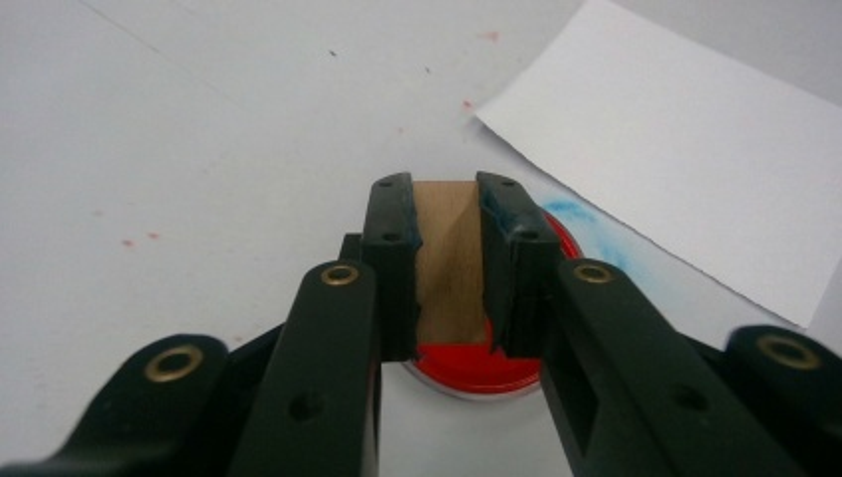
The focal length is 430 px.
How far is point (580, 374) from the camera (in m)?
0.073
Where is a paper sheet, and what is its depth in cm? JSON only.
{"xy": [698, 146], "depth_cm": 18.5}
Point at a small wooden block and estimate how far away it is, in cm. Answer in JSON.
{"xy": [447, 259], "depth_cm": 9.9}
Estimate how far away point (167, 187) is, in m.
0.199
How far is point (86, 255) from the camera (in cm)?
19.0
